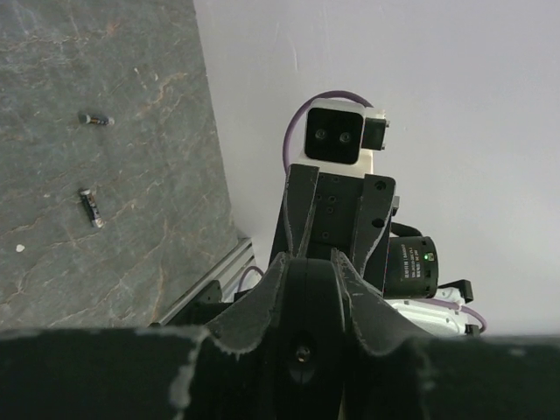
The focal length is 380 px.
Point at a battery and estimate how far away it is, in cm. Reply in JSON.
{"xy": [87, 197], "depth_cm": 39.3}
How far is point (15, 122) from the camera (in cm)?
32.6
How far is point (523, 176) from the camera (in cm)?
74.0
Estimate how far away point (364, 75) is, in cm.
73.9
